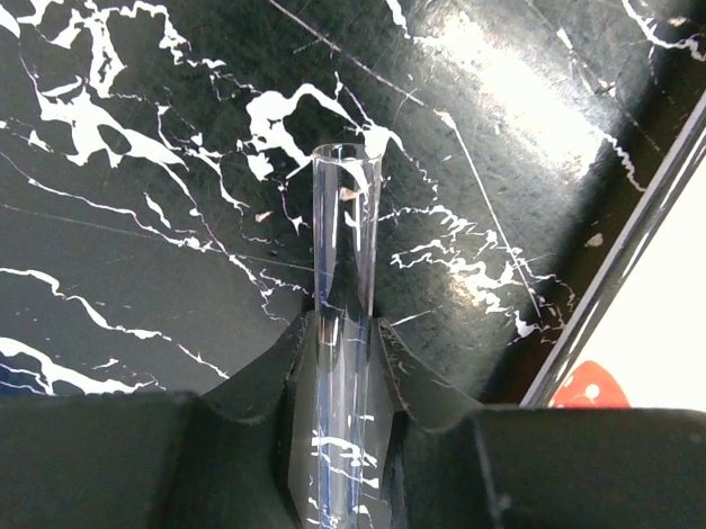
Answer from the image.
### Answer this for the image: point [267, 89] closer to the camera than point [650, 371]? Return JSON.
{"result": true}

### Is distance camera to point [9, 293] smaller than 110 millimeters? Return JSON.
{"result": false}

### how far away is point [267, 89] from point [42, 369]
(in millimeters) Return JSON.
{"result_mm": 139}

